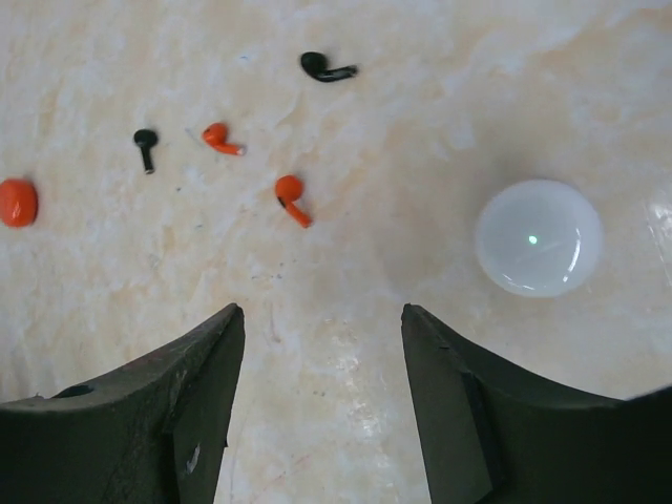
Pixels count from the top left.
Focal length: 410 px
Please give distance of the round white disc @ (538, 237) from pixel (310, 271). Around 12.5 centimetres
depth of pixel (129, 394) Around 6.9 centimetres
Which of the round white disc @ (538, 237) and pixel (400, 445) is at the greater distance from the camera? Pixel (400, 445)
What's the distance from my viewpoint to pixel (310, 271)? Around 24.6 centimetres
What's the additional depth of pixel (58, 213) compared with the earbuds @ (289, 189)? Around 14.8 centimetres
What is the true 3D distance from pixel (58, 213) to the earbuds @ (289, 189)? Around 28.0 centimetres
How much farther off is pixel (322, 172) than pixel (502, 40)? Around 5.1 centimetres
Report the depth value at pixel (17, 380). Around 44.7 centimetres
